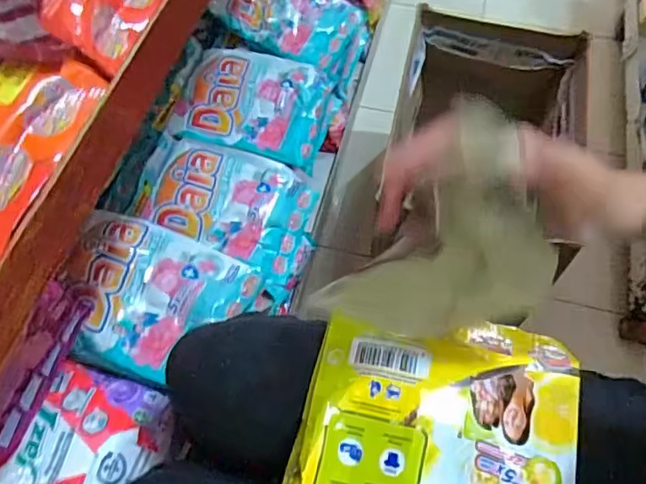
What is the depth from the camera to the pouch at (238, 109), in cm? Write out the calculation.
Edges: (183, 90), (327, 130)
Real span across the view ≈ 19.4 cm
Span in the image = √((327 - 183)² + (130 - 90)²) = 149 px
Focal length ≈ 560 px
Distance from the camera = focal length · real span / span in the image = 560 · 19.4 / 149 = 72.9 cm
